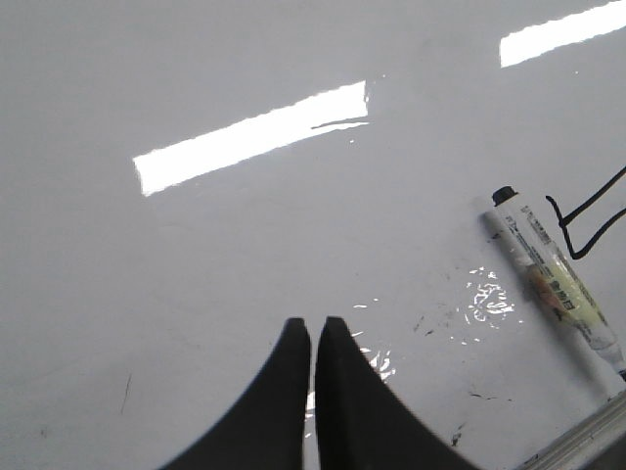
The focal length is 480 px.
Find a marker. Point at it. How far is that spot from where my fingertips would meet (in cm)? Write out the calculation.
Where the fingertips would meet: at (311, 352), depth ~ 11.6 cm
Marker: at (553, 278), depth ~ 28.7 cm
Forward = object depth - fingertip depth = 28.7 - 11.6 = 17.1 cm
Right of the fingertips ~ 14.2 cm
Down from the fingertips ~ 0.4 cm
Distance = sqrt(forward**2 + right**2 + down**2) = sqrt(17.1**2 + 14.2**2 + 0.4**2) = 22.2 cm
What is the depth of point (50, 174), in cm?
25.3
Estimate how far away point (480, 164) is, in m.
0.320
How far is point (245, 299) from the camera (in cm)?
25.9
